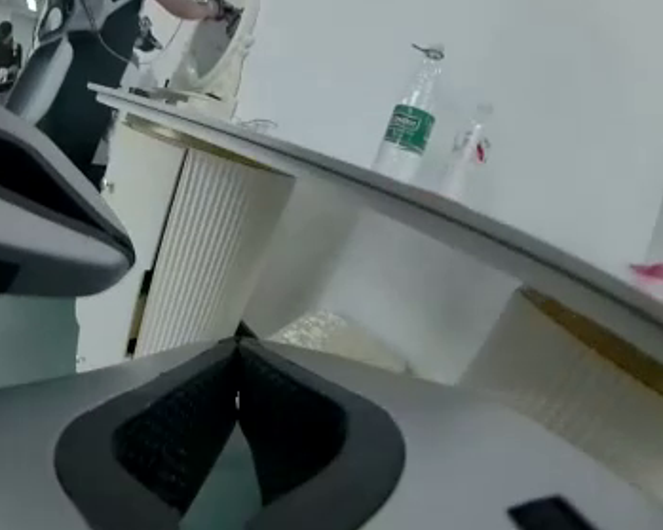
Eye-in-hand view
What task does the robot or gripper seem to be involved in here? Possibly handling bottles on a table
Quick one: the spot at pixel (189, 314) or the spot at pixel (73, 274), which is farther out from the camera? the spot at pixel (189, 314)
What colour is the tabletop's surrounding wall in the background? The wall is white or pale grey.
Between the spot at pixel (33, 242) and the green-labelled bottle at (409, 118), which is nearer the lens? the spot at pixel (33, 242)
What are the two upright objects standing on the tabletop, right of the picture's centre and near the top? Clear plastic bottles
